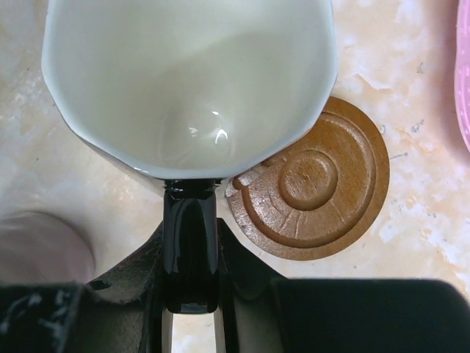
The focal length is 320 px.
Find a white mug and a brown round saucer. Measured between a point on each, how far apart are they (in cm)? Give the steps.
White mug: at (187, 81), depth ≈ 15.5 cm
Brown round saucer: at (312, 180), depth ≈ 21.0 cm
Gap in the image plane ≈ 9.3 cm
Depth gap = 21.0 - 15.5 = 5.5 cm
Total distance = sqrt(gap in the image plane^2 + depth gap^2) = sqrt(9.3^2 + 5.5^2) = 10.8 cm
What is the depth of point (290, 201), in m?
0.211
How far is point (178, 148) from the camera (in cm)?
17.0
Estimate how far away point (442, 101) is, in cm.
21.4
